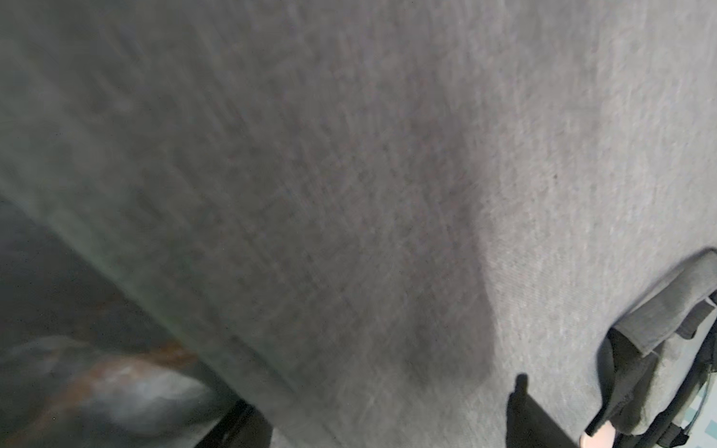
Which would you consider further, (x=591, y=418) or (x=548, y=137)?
(x=591, y=418)

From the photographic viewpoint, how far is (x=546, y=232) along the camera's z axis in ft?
0.35

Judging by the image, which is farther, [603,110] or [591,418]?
[591,418]

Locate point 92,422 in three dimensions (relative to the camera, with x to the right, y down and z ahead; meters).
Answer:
(-0.060, 0.042, 0.077)

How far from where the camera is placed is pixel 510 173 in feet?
0.29

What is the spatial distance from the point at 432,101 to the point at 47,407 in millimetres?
102

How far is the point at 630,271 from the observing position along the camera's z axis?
15.7 cm

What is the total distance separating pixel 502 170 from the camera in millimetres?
87

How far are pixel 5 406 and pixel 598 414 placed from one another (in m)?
0.29

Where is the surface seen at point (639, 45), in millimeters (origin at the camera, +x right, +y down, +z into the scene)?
(90, -53, 96)

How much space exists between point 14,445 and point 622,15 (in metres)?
0.18

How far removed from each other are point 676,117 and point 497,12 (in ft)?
0.37

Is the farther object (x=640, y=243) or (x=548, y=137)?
(x=640, y=243)

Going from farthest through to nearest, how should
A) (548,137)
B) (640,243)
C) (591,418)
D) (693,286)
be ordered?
(591,418) → (693,286) → (640,243) → (548,137)

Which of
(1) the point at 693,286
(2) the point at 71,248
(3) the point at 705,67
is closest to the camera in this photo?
(2) the point at 71,248

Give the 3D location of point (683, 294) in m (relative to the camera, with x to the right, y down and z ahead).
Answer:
(0.202, 0.041, 0.183)

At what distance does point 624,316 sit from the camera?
17.6cm

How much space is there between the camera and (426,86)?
0.231ft

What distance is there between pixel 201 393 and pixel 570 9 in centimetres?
13.5

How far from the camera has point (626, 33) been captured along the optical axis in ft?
0.30

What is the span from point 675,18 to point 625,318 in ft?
0.48

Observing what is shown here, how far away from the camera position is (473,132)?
0.258ft

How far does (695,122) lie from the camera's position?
133 mm
